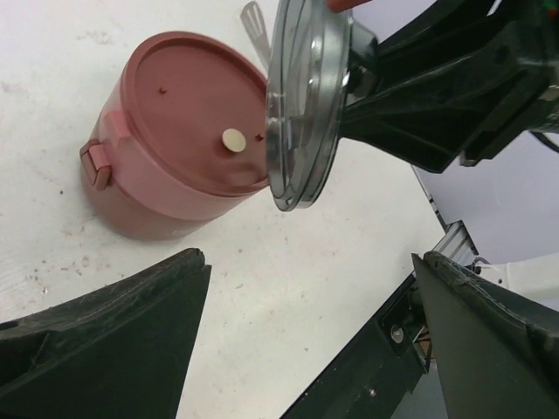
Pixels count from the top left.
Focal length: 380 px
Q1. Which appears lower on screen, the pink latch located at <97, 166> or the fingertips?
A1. The fingertips

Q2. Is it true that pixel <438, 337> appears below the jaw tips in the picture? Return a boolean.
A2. True

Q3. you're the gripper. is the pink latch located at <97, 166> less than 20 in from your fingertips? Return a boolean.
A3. True

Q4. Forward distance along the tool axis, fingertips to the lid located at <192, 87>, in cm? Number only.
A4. 19.2

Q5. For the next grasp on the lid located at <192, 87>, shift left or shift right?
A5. left

